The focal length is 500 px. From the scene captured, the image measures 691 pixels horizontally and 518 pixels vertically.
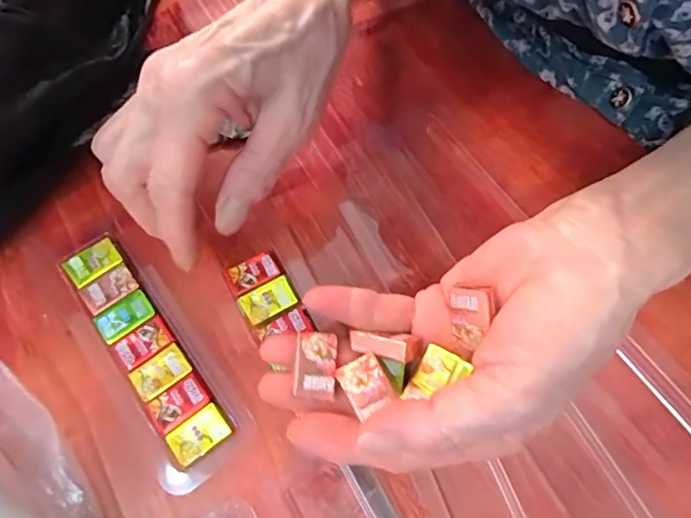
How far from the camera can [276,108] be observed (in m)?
0.203

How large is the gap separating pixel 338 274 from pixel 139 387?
4.34 inches

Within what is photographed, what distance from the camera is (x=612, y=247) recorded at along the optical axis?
168mm

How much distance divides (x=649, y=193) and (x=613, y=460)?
124 mm

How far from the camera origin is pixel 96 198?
27.6 centimetres

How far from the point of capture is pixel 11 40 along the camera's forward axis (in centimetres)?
19.1

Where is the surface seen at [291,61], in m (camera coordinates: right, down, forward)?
(-0.021, -0.079, 0.200)

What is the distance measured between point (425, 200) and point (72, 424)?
0.206 metres

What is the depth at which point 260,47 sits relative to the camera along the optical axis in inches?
7.54

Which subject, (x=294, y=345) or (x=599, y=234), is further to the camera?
(x=294, y=345)

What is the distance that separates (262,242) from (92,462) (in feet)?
0.419

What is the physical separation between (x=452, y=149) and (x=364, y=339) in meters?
0.142

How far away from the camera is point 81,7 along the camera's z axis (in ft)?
0.766

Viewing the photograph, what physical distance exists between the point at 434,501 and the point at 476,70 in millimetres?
244

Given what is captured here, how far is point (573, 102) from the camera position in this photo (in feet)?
0.985

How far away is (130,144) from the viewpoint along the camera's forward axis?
20.2 cm

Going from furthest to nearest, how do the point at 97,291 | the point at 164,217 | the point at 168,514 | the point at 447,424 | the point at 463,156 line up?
the point at 463,156 → the point at 97,291 → the point at 168,514 → the point at 164,217 → the point at 447,424

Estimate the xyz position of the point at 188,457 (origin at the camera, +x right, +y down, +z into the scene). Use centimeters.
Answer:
(-6.9, 8.7, 22.1)

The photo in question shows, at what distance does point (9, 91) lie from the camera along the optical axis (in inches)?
7.98

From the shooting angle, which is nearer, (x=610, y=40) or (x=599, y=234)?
(x=599, y=234)

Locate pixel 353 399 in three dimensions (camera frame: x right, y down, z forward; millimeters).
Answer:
(3, 51, 182)

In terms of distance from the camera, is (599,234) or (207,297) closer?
(599,234)

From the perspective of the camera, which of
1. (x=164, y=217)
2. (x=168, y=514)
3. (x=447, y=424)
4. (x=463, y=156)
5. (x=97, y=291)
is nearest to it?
(x=447, y=424)
